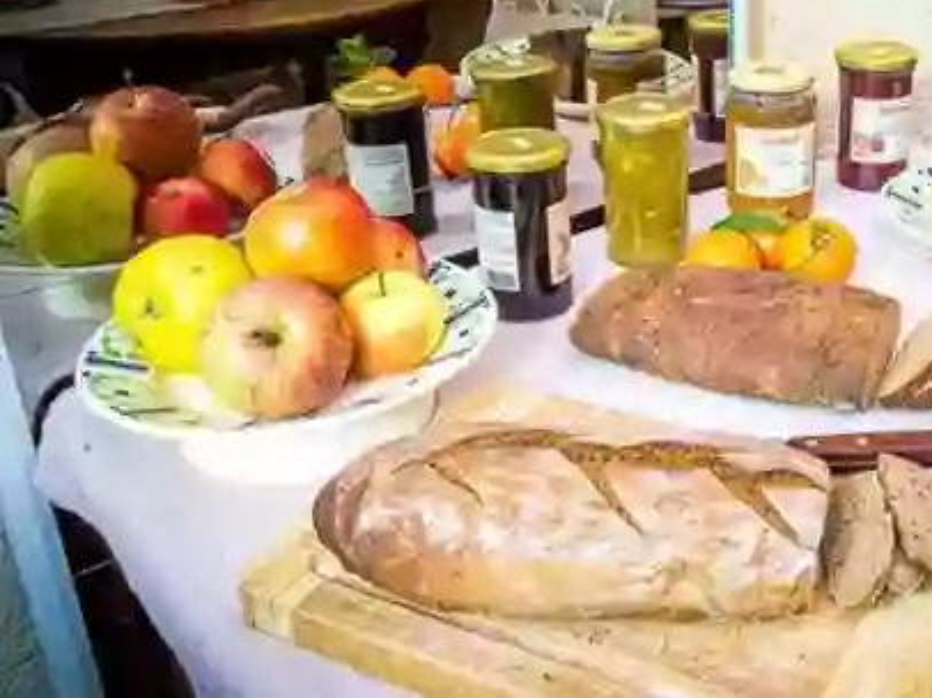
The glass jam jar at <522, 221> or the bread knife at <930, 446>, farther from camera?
the glass jam jar
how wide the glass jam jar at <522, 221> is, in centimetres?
~6.3 cm
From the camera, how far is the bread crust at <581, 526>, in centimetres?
~107.0 cm
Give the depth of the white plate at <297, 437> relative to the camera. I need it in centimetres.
~121.5 cm
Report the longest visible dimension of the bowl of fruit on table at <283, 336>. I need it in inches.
~10.2 in
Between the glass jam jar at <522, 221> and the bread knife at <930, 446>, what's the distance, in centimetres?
~33.8 cm
